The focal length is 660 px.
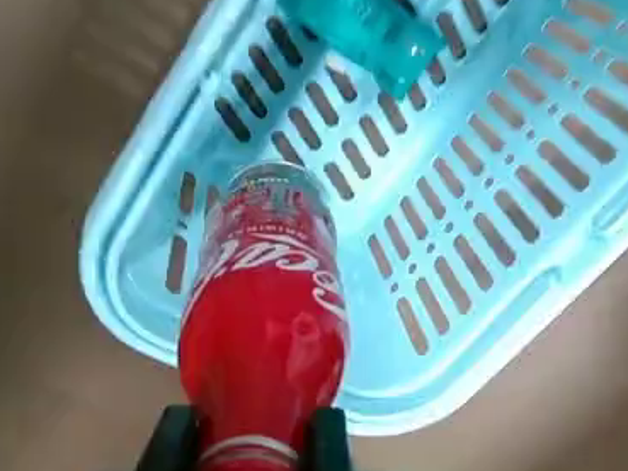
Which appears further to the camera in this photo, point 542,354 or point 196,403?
point 542,354

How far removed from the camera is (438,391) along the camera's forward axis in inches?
15.51

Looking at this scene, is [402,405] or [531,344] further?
[531,344]

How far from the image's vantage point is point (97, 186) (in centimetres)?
48.1

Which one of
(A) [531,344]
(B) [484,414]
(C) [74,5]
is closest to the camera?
(C) [74,5]

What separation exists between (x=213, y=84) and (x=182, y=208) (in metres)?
0.161

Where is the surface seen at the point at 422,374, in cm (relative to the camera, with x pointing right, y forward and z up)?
(6.6, 40.5, -8.5)

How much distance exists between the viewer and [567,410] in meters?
0.677

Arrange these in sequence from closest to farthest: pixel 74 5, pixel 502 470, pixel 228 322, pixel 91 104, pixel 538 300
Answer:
pixel 228 322
pixel 538 300
pixel 74 5
pixel 91 104
pixel 502 470

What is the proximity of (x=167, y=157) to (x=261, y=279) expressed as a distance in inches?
4.84

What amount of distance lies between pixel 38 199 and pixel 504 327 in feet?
1.106

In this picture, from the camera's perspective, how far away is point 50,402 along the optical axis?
23.06 inches

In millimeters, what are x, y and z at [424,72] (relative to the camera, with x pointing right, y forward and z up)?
(77, 461, 114)

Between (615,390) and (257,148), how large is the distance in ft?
1.481

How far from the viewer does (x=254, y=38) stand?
425mm

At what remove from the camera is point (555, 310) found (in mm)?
381

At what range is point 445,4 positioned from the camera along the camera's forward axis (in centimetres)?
43.8

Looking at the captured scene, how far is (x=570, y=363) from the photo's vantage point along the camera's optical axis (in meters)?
0.641

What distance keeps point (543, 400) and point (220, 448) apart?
59.5cm

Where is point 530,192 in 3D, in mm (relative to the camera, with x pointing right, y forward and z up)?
(131, 406, 26)

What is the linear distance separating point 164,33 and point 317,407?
0.335 metres

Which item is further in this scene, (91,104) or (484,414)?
(484,414)

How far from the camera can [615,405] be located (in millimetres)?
683
